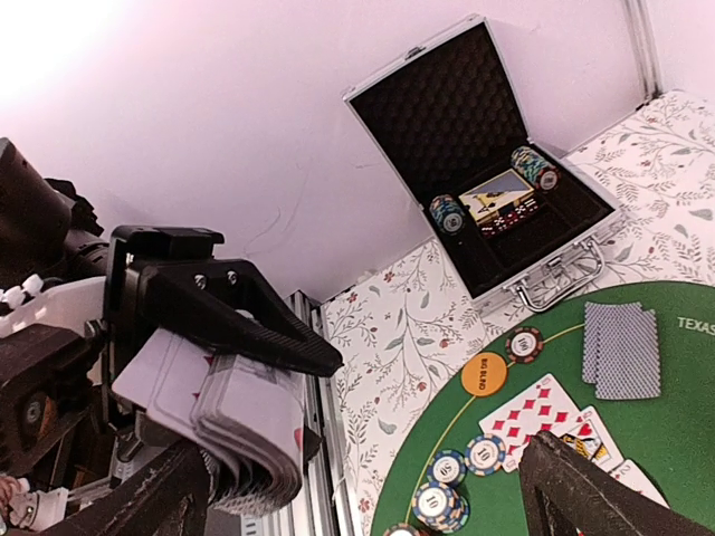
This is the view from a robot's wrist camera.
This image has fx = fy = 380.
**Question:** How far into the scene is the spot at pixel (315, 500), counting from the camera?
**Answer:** 37.2 centimeters.

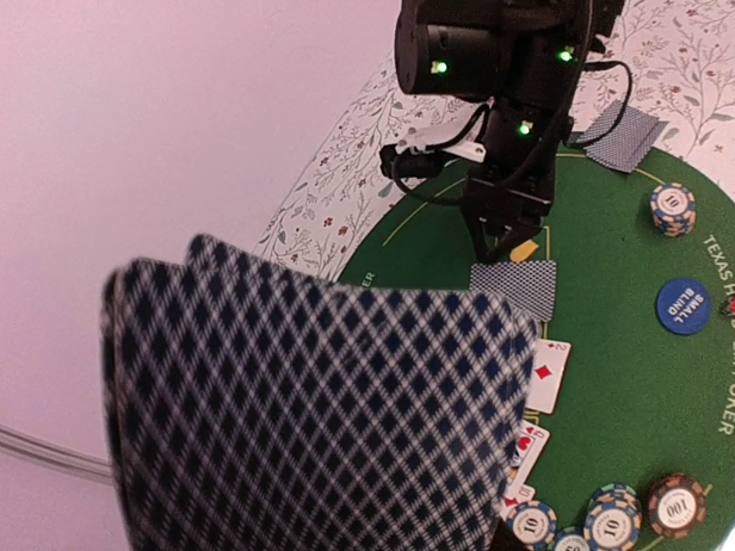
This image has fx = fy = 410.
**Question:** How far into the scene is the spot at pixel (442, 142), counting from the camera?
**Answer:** 30.0 centimeters.

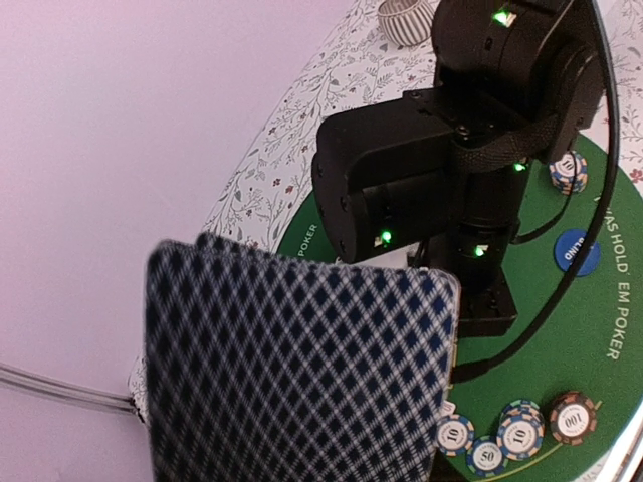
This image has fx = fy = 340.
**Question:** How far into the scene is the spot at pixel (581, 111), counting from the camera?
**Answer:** 10.7 centimeters.

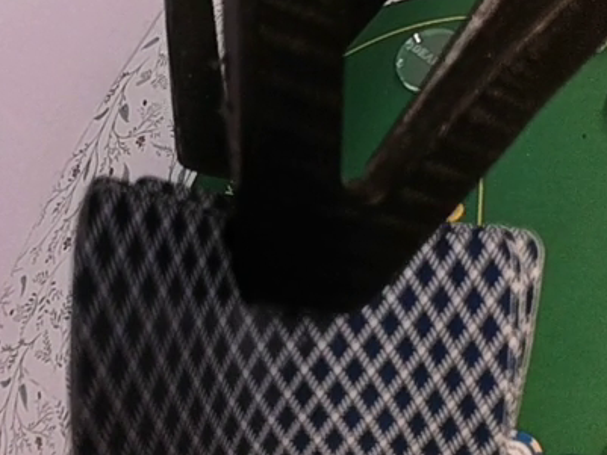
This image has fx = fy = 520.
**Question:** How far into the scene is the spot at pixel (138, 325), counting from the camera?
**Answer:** 5.1 centimeters.

